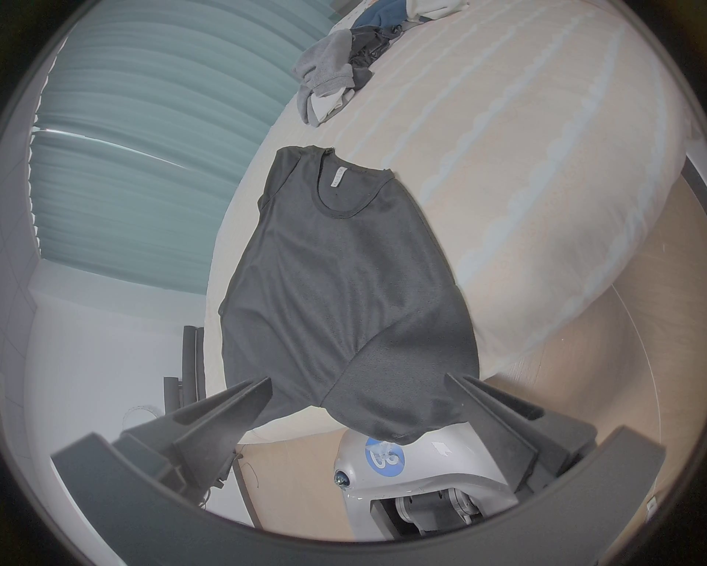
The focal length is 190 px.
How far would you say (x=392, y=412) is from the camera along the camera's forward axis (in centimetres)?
14.9

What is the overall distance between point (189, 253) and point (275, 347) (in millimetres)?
2219

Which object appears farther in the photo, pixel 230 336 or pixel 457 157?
pixel 230 336

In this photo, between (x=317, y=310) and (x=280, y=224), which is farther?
(x=280, y=224)

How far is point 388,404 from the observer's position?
150 millimetres

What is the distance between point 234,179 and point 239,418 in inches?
72.43

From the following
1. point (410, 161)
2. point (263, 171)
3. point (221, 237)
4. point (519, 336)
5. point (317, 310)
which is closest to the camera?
point (519, 336)

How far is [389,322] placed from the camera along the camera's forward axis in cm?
15.4

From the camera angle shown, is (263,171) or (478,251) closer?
(478,251)

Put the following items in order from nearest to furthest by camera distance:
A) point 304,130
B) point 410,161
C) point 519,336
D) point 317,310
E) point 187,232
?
point 519,336 → point 410,161 → point 317,310 → point 304,130 → point 187,232

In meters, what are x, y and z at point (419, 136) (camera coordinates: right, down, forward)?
(0.075, -0.163, 0.174)

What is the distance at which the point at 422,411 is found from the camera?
0.450 ft

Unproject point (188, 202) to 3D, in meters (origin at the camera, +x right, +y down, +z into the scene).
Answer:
(-1.465, -0.713, 1.300)

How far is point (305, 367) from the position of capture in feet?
0.711

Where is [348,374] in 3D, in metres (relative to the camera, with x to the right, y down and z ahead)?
(-0.004, 0.086, 0.170)

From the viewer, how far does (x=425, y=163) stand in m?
0.165

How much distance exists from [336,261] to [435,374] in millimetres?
156

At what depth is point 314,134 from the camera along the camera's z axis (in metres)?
0.372

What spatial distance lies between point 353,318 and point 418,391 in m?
0.088

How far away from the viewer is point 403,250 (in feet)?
0.537

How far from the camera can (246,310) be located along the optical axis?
0.392m

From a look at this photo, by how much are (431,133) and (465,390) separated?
9.07 inches

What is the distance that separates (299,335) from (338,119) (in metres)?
0.408
